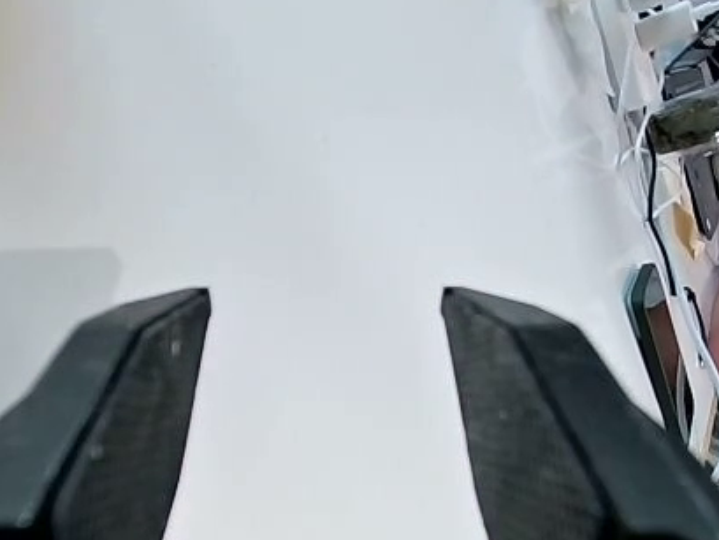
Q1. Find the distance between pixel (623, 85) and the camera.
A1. ~555 millimetres.

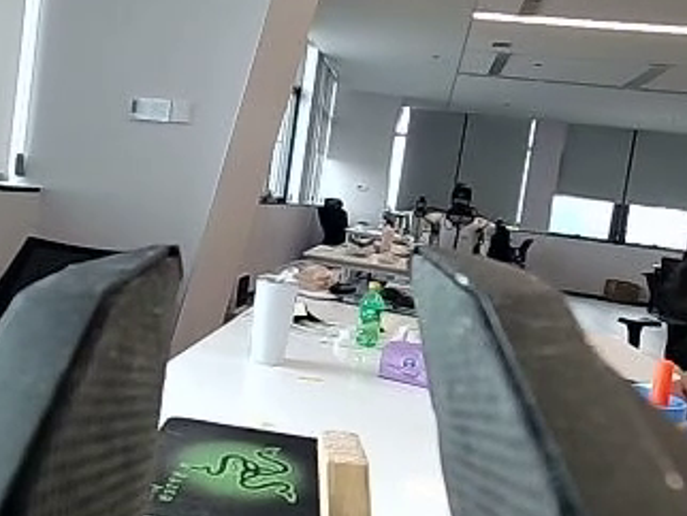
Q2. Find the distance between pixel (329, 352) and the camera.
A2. ~1482 millimetres.

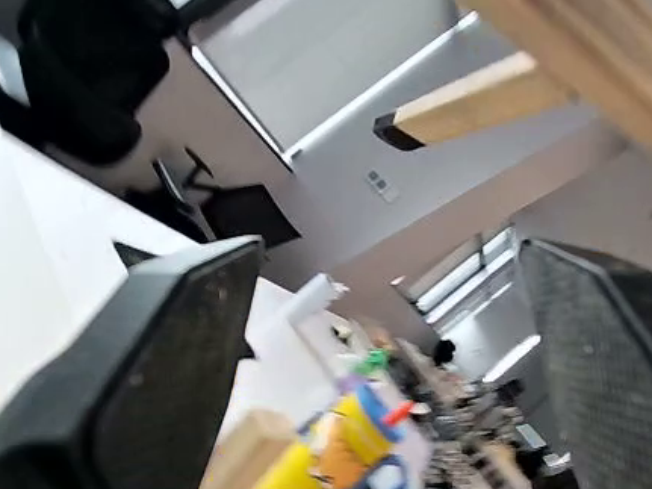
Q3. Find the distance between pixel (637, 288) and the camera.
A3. ~65 millimetres.

